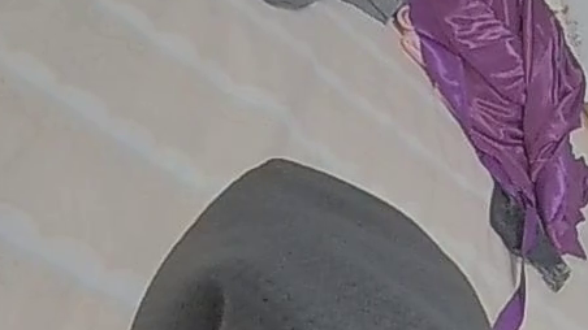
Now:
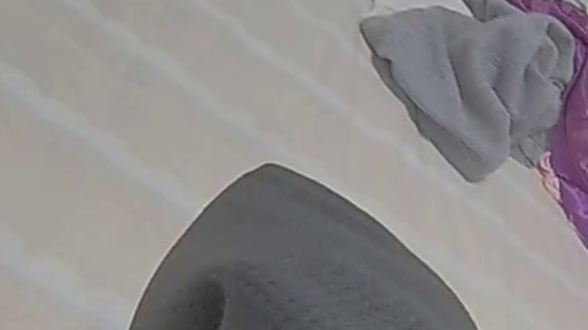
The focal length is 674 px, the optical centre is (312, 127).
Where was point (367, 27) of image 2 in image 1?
out of view
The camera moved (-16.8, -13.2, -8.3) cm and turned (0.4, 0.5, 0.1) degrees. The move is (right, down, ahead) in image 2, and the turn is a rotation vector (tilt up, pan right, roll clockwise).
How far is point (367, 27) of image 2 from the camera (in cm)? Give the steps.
In image 1: out of view, so can't triangulate
Depth by eye ≈ 57.0 cm
